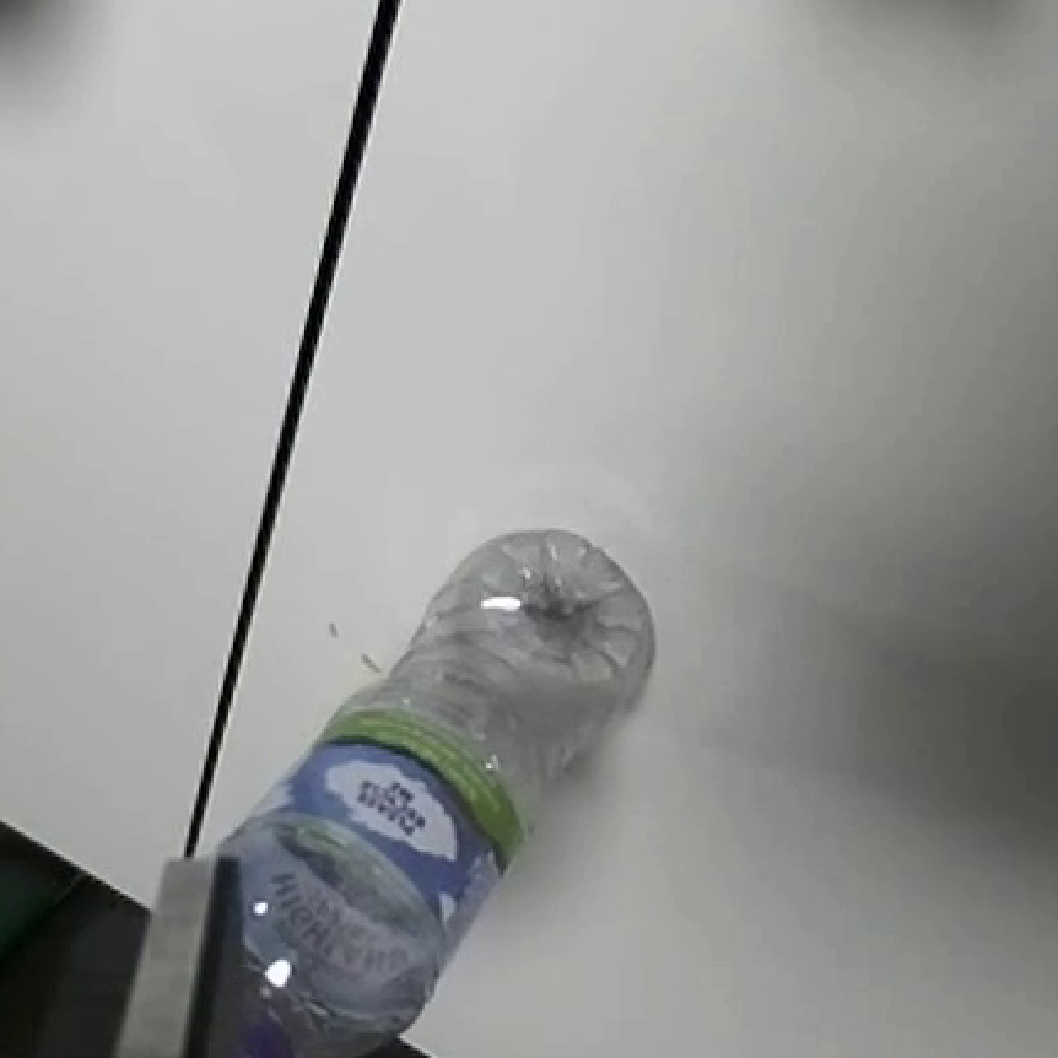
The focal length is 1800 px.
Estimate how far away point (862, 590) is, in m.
0.560
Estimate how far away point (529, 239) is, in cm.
54.1
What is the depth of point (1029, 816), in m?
0.580
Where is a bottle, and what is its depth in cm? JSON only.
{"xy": [369, 853], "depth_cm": 45.7}
